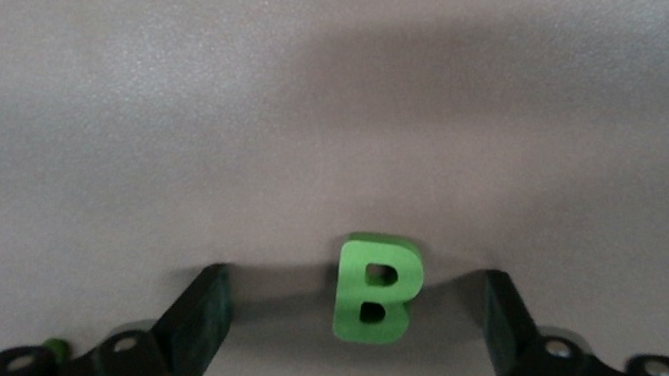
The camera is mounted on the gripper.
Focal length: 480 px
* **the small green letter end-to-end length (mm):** 33
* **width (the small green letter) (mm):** 23
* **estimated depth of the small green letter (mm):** 144
